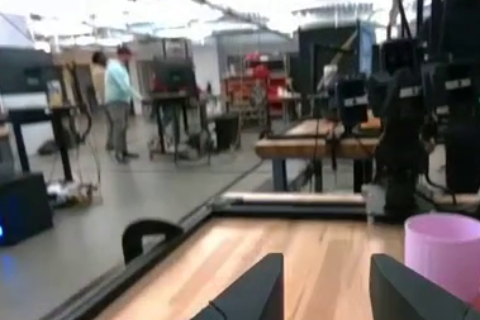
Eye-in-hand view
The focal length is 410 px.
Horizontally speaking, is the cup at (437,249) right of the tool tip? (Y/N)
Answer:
Y
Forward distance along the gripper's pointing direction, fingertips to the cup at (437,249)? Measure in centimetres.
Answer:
Around 33.1 centimetres
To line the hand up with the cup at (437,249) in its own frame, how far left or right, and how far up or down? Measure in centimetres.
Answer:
Right 15.2 centimetres, down 15.5 centimetres
